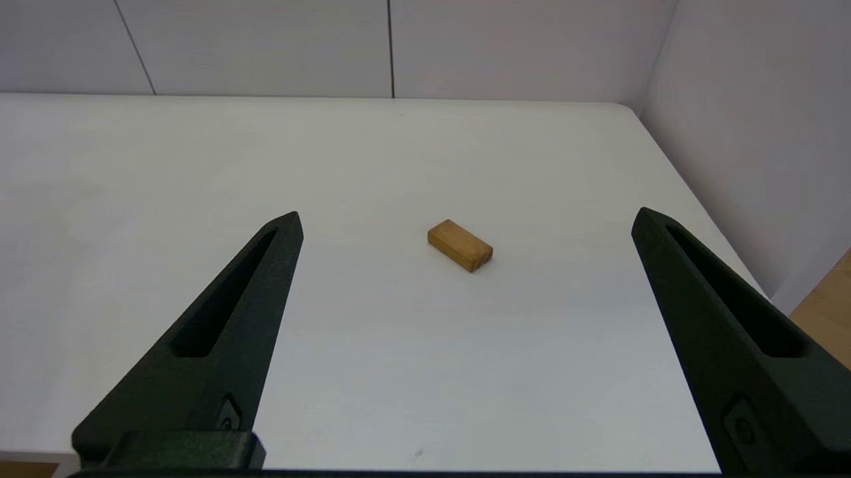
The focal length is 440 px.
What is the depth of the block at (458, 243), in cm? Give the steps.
True size: about 6.0 cm
Opposite edges: (434, 227), (485, 262)
Size in pixels = sqrt((485 - 434)^2 + (262 - 227)^2) = 62 px
Distance from the camera = focal length * true size / size in pixels = 440 * 6.0 / 62 = 42.6 cm
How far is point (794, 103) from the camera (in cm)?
38.2
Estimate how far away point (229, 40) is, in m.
0.614
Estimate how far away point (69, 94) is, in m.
0.683
